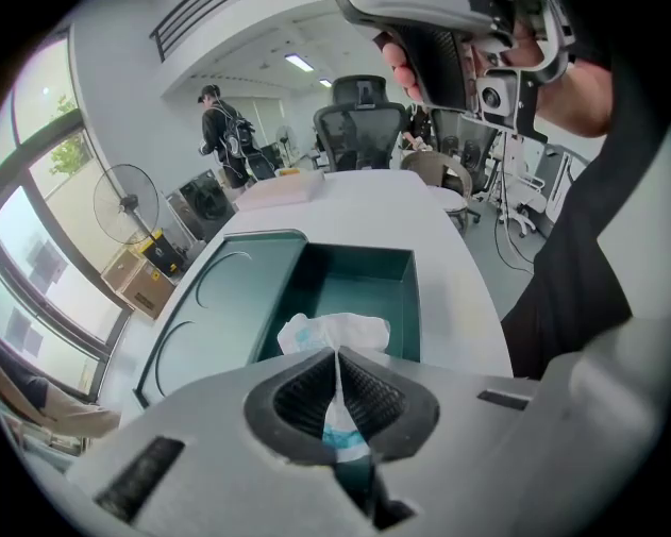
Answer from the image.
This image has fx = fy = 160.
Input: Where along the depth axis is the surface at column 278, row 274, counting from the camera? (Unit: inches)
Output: Estimated at 6.7 in.
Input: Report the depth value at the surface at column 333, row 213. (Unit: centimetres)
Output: 37.8 cm from the camera.
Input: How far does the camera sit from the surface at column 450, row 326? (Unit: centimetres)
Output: About 17.0 cm.
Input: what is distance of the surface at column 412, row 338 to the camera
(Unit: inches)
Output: It's 5.6 in away.
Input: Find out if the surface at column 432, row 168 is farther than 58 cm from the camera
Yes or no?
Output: Yes.
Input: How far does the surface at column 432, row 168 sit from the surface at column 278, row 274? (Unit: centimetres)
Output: About 150.7 cm, straight-line.
